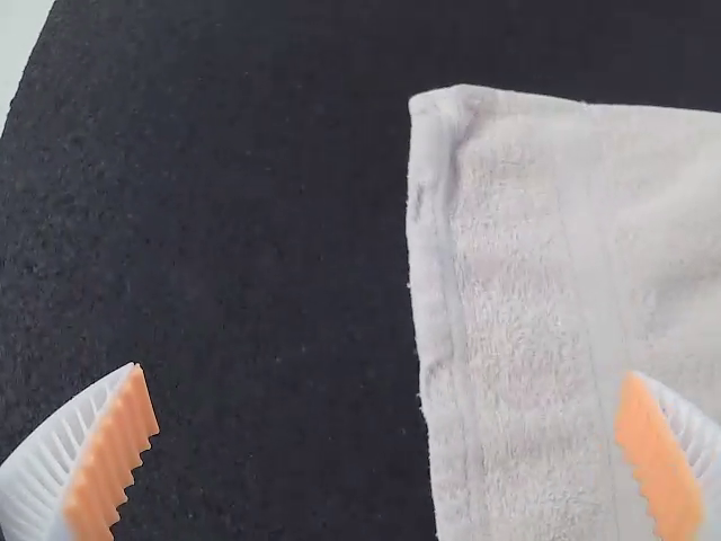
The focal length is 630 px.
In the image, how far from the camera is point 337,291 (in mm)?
235

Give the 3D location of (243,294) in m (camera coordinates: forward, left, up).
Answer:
(0.232, 0.055, -0.005)

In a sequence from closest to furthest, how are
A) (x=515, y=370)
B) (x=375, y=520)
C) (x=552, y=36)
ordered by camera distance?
(x=375, y=520), (x=515, y=370), (x=552, y=36)

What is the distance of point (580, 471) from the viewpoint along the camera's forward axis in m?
0.211

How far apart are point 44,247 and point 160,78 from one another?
0.102m

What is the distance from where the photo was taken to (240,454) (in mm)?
208

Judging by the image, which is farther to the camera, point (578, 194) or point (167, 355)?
point (578, 194)

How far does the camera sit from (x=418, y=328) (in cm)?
23.0

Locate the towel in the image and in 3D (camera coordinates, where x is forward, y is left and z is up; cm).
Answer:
(530, 304), at (23.7, -5.5, -0.9)

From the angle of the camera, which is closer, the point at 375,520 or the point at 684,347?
the point at 375,520

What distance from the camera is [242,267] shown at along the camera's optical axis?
9.31 inches

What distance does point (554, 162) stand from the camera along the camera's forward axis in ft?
0.869

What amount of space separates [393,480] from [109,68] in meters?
0.243

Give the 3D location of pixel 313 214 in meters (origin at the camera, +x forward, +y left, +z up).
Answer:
(0.247, 0.030, 0.027)

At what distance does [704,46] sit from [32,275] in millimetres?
393

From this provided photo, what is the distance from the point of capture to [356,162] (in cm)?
25.9

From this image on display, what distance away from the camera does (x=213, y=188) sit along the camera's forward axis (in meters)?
0.250
